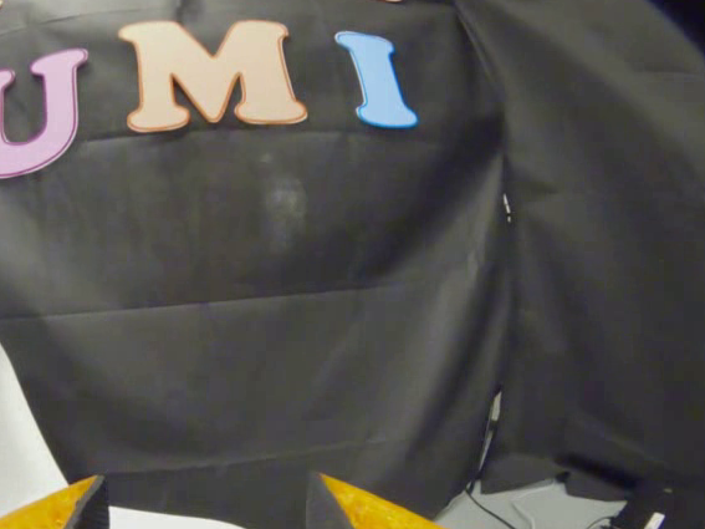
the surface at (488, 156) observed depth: 107.8 centimetres
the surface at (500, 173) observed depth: 110.0 centimetres
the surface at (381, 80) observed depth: 86.3 centimetres
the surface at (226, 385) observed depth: 72.2 centimetres
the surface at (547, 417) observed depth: 102.7 centimetres
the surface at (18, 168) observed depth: 55.7 centimetres
